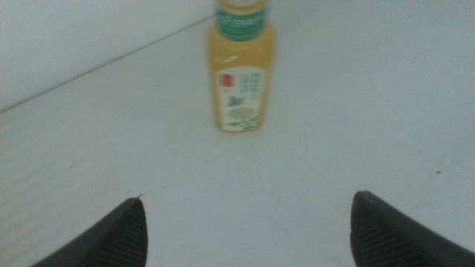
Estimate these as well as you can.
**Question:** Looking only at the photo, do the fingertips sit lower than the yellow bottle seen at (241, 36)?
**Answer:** yes

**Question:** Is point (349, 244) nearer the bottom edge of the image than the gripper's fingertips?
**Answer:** yes

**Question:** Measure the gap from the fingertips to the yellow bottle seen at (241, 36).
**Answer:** 17.2 centimetres

